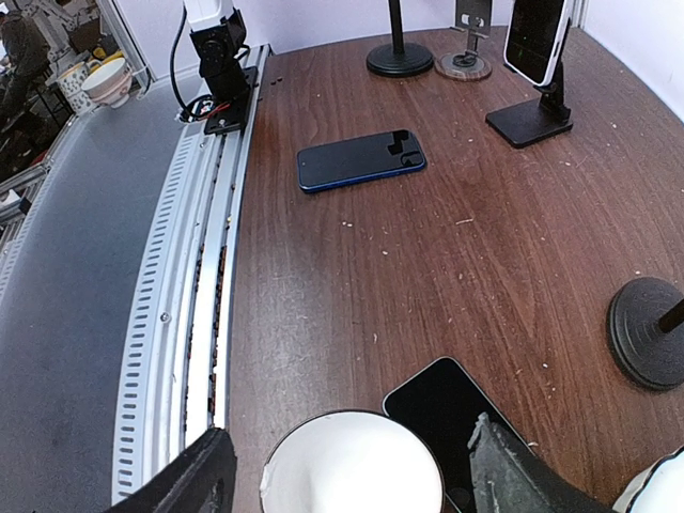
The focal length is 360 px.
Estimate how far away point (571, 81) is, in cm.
47.2
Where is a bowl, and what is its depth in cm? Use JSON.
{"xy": [110, 74], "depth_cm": 59.4}
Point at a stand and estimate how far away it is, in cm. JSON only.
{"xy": [647, 310], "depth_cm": 25.1}
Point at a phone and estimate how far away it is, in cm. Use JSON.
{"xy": [361, 159], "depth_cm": 41.9}
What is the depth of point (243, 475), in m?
0.253
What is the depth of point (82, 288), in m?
0.385
